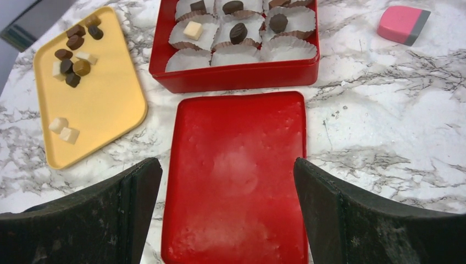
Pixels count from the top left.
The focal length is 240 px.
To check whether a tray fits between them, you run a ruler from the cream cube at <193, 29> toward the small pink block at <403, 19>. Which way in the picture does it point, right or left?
Right
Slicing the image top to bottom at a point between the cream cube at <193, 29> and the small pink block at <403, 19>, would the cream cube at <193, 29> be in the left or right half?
Left
